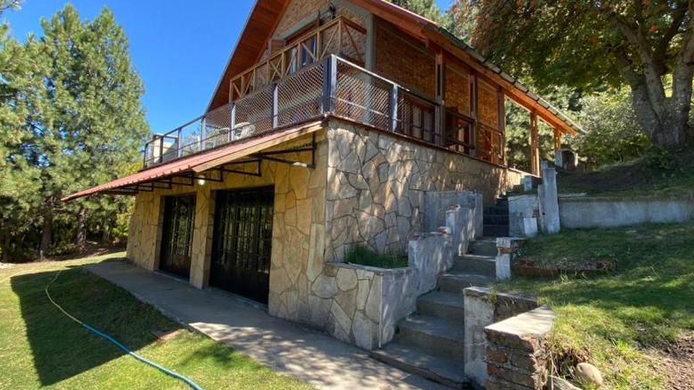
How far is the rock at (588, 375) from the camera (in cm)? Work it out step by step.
Endpoints: (574, 374), (602, 374)
Physical size ≈ 21.6 cm
Size in pixels = 602 - 574 = 28 px
Focal length ≈ 380 px
Depth = focal length × physical size / size in pixels = 380 × 21.6 / 28 = 293.1 cm
